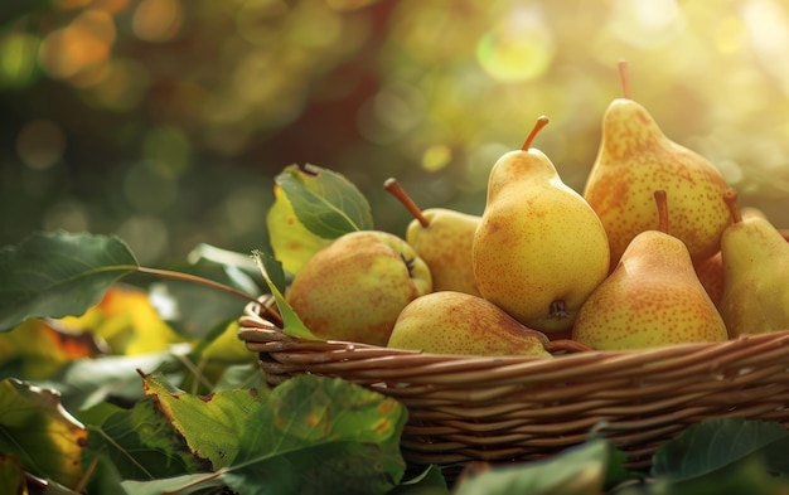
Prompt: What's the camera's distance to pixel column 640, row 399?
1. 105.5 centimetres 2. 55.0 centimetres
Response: 2

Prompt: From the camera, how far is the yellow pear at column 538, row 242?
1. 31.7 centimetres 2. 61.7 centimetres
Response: 2

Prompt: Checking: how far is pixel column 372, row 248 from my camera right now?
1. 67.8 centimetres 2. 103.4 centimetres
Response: 1

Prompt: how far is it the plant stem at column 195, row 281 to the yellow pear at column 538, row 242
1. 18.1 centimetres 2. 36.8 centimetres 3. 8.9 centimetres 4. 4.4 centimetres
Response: 1

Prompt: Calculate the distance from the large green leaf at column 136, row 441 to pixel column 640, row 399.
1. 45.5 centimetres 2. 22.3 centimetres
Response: 2

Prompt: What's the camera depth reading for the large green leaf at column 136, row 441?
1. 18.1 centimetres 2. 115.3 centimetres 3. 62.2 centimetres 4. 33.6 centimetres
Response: 3

